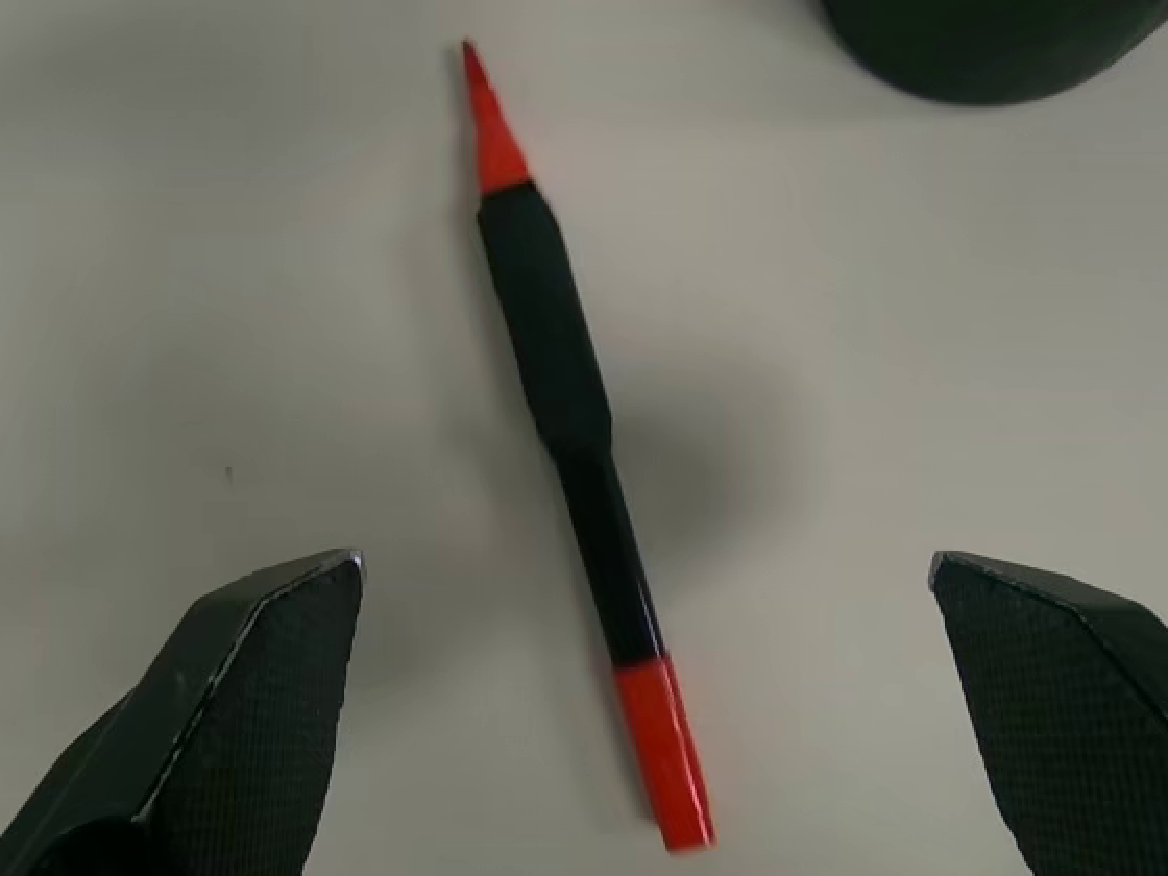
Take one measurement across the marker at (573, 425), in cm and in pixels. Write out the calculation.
Real span ~ 14.6 cm
Endpoints: (468, 42), (690, 848)
Span in pixels = sqrt((690 - 468)**2 + (848 - 42)**2) = 836 px
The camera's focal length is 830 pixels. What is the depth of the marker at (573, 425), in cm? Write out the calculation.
Depth = focal length * real span / span in pixels = 830 * 14.6 / 836 = 14.5 cm
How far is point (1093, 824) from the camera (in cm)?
7.1
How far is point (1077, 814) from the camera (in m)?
0.074
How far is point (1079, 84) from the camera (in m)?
0.136
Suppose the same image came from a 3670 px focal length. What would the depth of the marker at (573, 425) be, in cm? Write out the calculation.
Depth = focal length * real span / span in pixels = 3670 * 14.6 / 836 = 64.1 cm
